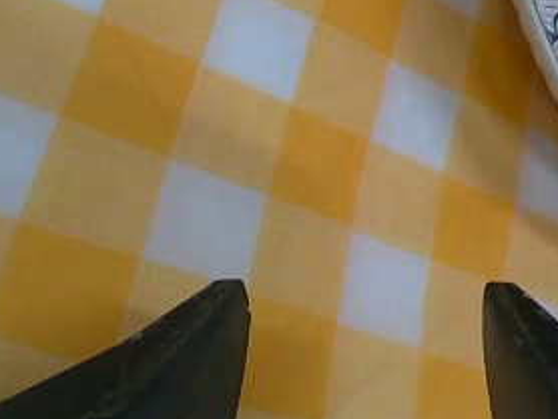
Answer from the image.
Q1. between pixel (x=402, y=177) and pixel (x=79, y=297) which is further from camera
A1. Pixel (x=402, y=177)

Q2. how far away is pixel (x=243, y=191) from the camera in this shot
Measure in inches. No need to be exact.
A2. 8 in

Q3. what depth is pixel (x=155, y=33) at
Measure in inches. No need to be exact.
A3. 8 in

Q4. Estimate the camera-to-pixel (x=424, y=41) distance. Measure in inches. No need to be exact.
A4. 9 in

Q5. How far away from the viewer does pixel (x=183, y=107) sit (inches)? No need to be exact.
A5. 8 in

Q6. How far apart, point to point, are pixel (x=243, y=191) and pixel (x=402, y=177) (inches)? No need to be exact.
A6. 2 in

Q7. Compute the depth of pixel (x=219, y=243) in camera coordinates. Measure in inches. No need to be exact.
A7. 7 in

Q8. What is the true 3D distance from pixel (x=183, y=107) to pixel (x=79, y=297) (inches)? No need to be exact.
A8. 2 in

